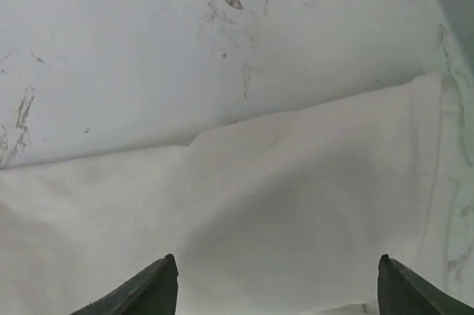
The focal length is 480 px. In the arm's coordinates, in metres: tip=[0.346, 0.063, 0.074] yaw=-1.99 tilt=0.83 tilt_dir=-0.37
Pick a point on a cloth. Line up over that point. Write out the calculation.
Cloth: at (277, 211)
Spot straight below the gripper: (283, 248)
Error right in the image ≈ -0.002 m
Error up in the image ≈ 0.015 m
Image right, in the arm's axes = (cos(yaw), sin(yaw)) = (cos(-1.99), sin(-1.99)) = (-0.407, -0.913)
Image up, in the arm's axes = (-sin(yaw), cos(yaw)) = (0.913, -0.407)
Move = error right × image right + error up × image up = -0.002 × (-0.407, -0.913) + 0.015 × (0.913, -0.407) = (0.015, -0.004) m
New position = tip + move = (0.346, 0.063) + (0.015, -0.004) = (0.361, 0.059) m
Length of the move = √(0.015² + (-0.004)²) = 0.016 m
Already lined up (within 0.02 m)? 0.016 < 0.02, so yes
